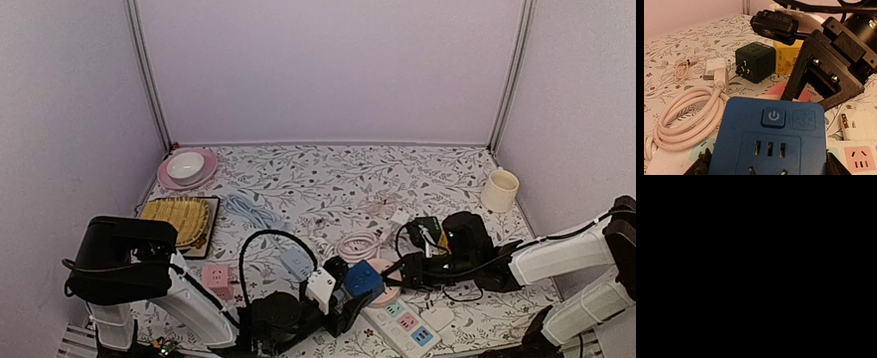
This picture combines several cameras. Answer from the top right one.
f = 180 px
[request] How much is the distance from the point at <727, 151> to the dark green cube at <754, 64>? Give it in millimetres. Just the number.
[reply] 237
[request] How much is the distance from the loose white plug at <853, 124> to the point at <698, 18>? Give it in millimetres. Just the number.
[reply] 657
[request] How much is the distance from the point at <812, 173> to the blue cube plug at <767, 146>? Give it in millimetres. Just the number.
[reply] 26
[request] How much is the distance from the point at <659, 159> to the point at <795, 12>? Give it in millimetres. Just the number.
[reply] 217
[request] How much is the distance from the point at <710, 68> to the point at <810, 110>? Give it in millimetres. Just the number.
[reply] 268
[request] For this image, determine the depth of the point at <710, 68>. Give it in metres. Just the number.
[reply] 0.332
